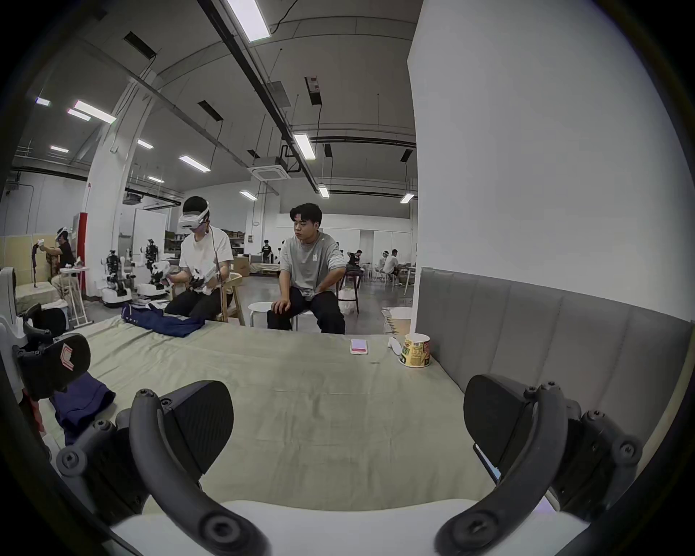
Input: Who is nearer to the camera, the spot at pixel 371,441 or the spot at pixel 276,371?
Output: The spot at pixel 371,441.
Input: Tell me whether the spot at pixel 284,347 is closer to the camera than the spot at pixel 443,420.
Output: Nope.
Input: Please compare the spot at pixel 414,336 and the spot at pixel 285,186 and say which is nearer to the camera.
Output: The spot at pixel 414,336.
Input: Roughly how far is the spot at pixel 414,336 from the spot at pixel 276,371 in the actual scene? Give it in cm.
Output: 55.0 centimeters.
